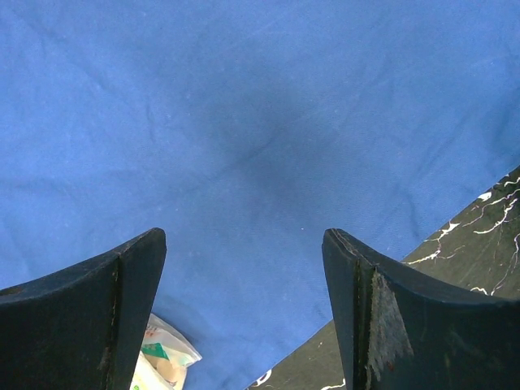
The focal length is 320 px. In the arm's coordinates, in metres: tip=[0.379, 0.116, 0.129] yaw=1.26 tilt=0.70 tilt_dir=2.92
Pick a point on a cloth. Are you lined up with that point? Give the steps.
Cloth: pixel (244, 127)
Where the gripper would land, going straight down: (256, 195)
Gap right in the picture ≈ -0.009 m
Gap up in the picture ≈ 0.052 m
Picture right, in the arm's axes = (cos(yaw), sin(yaw)) = (cos(1.26), sin(1.26)) = (0.306, 0.952)
Picture up, in the arm's axes = (-sin(yaw), cos(yaw)) = (-0.952, 0.306)
Move = gap right * picture right + gap up * picture up = -0.009 * (0.306, 0.952) + 0.052 * (-0.952, 0.306) = (-0.052, 0.007) m
Target = tip + move = (0.379, 0.116) + (-0.052, 0.007) = (0.327, 0.123) m
Length of the move = sqrt((-0.052)^2 + 0.007^2) = 0.052 m
Lined up (within 0.02 m)? 0.052 >= 0.02, so no
